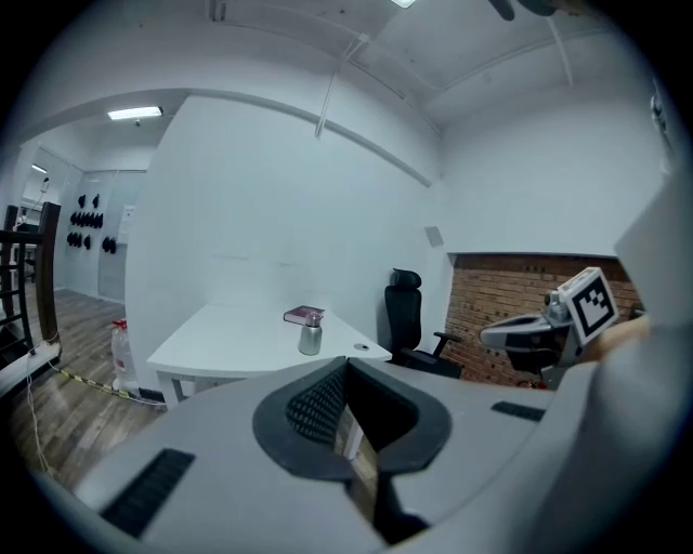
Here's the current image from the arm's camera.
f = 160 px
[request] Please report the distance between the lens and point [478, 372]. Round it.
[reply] 120 centimetres or so.
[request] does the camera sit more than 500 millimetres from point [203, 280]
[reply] yep
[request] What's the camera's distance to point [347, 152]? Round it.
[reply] 110 centimetres or so.
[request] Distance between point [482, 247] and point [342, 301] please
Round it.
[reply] approx 135 centimetres
